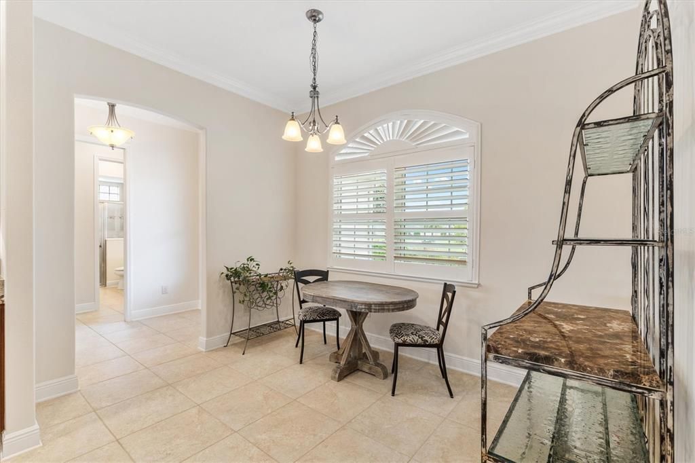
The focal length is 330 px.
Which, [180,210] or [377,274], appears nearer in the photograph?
[377,274]

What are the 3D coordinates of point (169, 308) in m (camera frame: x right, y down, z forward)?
(-2.81, 1.22, 5.24)

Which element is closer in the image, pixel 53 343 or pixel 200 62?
pixel 53 343

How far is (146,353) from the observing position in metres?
3.59

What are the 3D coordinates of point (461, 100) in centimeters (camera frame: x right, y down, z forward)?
(110, -126, 320)

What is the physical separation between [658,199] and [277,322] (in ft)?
12.4

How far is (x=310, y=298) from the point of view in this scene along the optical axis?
2.92 meters

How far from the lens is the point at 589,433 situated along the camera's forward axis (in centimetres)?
96

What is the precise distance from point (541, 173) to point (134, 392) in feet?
12.6

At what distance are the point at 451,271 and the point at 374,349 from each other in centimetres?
129

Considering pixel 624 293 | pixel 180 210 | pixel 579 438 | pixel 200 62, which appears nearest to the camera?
pixel 579 438

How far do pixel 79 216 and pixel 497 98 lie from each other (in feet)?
20.0

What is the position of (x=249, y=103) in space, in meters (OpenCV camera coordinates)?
(-1.21, -1.58, 4.09)

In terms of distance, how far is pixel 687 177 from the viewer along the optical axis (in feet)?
2.41

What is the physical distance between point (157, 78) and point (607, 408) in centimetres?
407

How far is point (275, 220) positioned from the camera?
4.43 metres

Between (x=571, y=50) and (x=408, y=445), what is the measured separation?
125 inches

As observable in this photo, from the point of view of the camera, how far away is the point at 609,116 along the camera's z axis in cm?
251

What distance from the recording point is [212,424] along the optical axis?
2305 millimetres

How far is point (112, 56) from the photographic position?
297 centimetres

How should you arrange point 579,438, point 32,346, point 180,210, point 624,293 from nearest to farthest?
point 579,438
point 32,346
point 624,293
point 180,210

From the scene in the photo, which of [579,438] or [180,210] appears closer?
[579,438]

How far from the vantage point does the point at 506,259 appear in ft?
9.64
